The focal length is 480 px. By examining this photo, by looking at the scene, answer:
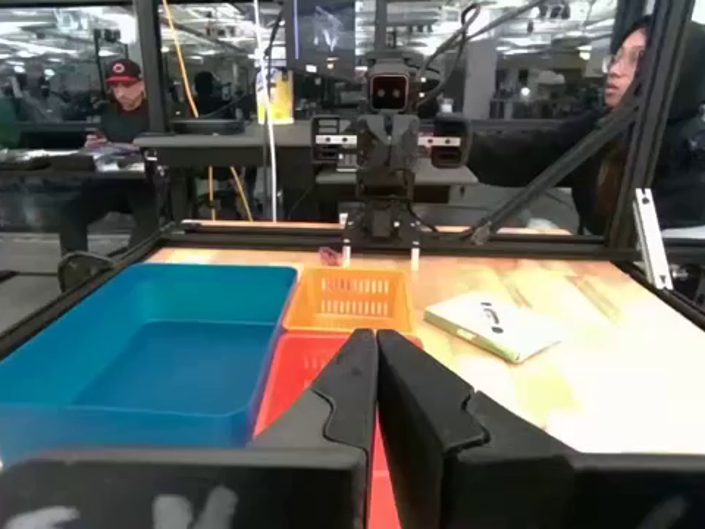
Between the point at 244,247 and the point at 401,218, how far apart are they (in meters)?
0.256

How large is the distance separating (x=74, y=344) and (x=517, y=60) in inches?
126.11

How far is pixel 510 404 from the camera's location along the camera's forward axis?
1.295ft

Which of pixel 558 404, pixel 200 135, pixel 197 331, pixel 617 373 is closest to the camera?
pixel 558 404

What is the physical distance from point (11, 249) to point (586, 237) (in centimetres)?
366.5

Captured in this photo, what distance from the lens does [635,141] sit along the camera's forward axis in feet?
2.250

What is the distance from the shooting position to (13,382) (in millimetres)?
309

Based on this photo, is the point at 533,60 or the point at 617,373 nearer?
the point at 617,373

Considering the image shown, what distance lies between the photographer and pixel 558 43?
117.54 inches

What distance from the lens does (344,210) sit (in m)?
1.068

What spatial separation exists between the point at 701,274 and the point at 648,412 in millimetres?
452

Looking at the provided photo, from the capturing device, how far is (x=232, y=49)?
2909mm

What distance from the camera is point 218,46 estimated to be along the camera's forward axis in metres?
2.899

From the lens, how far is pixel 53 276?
271.5 cm

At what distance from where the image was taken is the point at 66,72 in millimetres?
2979

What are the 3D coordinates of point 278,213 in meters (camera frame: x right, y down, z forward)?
(-0.171, -0.115, 1.079)

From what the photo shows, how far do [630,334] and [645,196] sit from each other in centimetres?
27.2

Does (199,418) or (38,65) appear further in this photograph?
(38,65)

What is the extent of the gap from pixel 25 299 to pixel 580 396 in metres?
2.790

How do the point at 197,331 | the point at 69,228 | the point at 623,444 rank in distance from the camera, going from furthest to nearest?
the point at 69,228 > the point at 197,331 > the point at 623,444

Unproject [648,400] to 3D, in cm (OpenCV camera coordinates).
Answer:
(24.5, 11.3, 40.8)

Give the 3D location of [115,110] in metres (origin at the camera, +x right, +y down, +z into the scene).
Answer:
(-1.115, -0.721, 2.155)

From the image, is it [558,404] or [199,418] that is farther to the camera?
[558,404]
